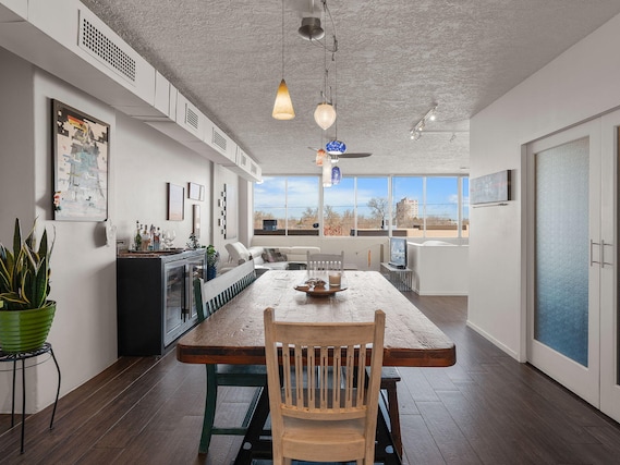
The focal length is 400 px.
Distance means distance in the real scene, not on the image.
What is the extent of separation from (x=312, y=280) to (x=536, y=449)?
5.54ft

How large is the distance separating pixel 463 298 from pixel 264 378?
17.8 ft

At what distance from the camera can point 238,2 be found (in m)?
2.39

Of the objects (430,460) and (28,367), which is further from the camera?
(28,367)

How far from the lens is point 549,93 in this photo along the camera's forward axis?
3179 millimetres

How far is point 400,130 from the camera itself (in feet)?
18.0

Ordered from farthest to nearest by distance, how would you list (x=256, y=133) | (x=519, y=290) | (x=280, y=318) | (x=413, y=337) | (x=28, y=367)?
(x=256, y=133) > (x=519, y=290) > (x=28, y=367) > (x=280, y=318) > (x=413, y=337)

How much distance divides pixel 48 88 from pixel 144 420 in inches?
90.0

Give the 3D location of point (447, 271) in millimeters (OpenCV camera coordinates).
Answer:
(2427, 693, 7012)

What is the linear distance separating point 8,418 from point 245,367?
1.69m

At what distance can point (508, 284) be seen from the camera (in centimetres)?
382

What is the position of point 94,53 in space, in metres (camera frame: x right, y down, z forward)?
(-1.29, -1.07, 2.45)

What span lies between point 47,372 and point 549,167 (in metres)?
4.14

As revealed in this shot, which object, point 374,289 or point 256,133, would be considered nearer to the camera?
point 374,289

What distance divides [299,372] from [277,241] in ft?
27.7

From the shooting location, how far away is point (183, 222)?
569 centimetres

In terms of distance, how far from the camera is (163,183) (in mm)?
5056

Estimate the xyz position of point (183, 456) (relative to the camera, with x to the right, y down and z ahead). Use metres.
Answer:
(-0.67, 1.19, 2.15)

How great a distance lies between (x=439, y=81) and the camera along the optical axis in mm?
3611

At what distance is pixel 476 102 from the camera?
4.20 metres

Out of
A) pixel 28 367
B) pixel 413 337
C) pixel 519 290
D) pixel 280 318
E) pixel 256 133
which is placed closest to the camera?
pixel 413 337

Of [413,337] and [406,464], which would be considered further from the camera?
[406,464]

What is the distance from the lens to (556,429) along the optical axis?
7.82ft
